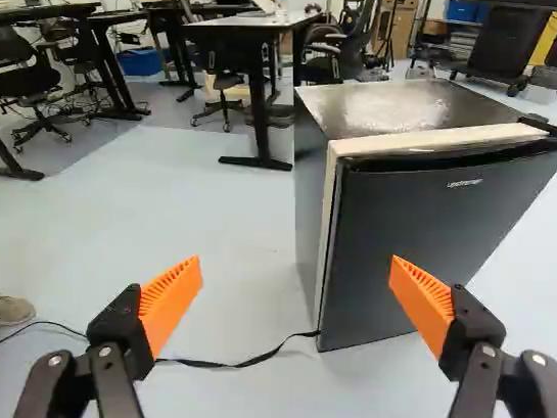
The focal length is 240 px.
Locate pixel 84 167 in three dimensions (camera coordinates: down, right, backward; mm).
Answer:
(-322, -1491, -1982)

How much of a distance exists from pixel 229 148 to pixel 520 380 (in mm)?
2129

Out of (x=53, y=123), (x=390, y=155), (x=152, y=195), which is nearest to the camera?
(x=390, y=155)

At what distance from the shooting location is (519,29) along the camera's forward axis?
102.89 inches

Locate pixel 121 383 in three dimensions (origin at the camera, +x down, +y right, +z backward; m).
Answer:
(0.066, -0.059, -0.095)

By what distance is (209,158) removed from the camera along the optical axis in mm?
1963

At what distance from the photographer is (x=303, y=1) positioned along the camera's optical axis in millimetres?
4086

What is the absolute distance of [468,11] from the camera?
3.293m

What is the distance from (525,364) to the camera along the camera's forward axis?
0.091 metres

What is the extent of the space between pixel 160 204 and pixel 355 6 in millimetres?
3357

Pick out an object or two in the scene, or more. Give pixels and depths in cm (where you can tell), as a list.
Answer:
- black cable (242, 365)
- dark door (426, 242): 52.6 cm

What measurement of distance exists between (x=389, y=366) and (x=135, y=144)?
7.949ft

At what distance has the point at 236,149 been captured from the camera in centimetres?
205.7

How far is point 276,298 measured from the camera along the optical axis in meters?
1.036

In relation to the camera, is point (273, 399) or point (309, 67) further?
point (309, 67)

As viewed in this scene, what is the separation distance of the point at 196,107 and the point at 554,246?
3249 mm

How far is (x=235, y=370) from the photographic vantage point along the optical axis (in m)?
0.854

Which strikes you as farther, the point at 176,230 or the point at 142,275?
the point at 176,230
